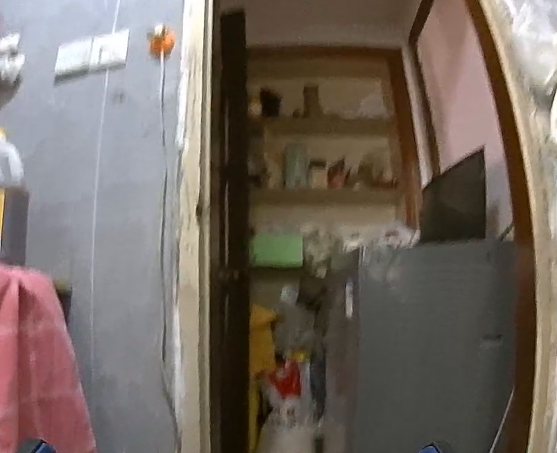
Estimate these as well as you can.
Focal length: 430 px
> What is the distance between the camera and the spot at column 226, row 97, in inches? Roughly is fine. Return JSON.
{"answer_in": 69}
> What's the distance to the spot at column 254, row 186 from the camera position, in inches? Roughly is fine. Return JSON.
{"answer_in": 82}
> Would you say the spot at column 309, row 390 sits under 100 inches away from the camera? Return JSON.
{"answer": true}
> How far away does the spot at column 169, row 219 sit from the point where this was shot, in inches? Roughly is fine. Return JSON.
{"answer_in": 29}
> What depth would a depth sensor at the camera report for the spot at column 178, row 64, in inches? Roughly is fine. Return JSON.
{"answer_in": 32}
> i need the depth for the spot at column 96, row 213
(in inches) Roughly is fine. Return JSON.
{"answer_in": 30}
> For the log: distance between the spot at column 169, row 219 and the spot at column 226, row 97, in inches? Roughly is fine. Return JSON.
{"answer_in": 45}
> Let me know the depth of the spot at column 82, row 295. (in inches) Roughly is fine. Return JSON.
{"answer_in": 28}
